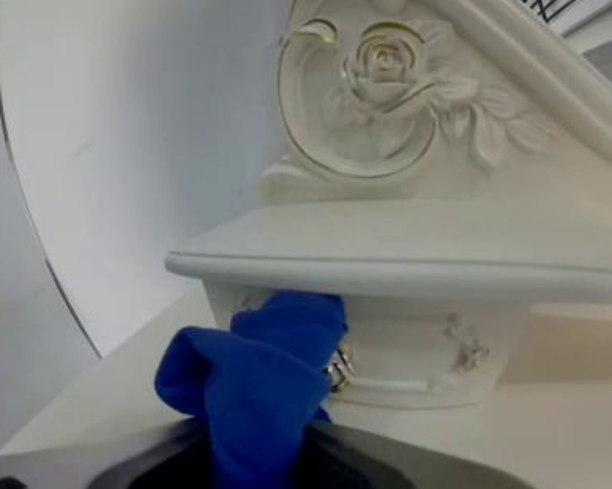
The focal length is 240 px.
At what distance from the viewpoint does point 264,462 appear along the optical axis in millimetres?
56

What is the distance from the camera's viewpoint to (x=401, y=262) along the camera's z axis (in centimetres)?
7.4

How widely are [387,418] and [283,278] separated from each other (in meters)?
0.098

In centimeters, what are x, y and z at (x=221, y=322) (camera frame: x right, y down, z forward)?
(-5.2, 4.8, 13.5)

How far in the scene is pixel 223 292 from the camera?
12.2 centimetres

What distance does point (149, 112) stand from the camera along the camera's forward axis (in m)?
0.262

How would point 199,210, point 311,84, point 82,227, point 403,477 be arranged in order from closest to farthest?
point 403,477 → point 311,84 → point 199,210 → point 82,227

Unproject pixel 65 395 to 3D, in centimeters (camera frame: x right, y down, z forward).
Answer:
(-20.1, 11.7, 10.9)

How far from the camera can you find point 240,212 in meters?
0.272

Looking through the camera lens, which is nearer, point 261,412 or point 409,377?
point 261,412

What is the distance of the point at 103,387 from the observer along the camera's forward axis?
0.124m

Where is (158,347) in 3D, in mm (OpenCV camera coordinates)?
(-132, 89, 172)

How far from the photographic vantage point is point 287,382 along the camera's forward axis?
70mm

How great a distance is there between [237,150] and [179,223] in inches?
5.25

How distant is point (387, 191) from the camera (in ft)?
0.620

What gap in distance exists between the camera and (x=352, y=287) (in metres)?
0.077

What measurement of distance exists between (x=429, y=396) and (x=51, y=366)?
39.35 inches

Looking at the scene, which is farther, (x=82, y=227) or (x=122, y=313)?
(x=122, y=313)

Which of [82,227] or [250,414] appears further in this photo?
[82,227]

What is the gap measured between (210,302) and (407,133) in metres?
0.179

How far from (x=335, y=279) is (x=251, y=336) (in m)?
0.040

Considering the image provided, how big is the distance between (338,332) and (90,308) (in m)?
0.753

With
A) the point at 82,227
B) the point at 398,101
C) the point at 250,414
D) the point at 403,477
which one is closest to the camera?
the point at 403,477
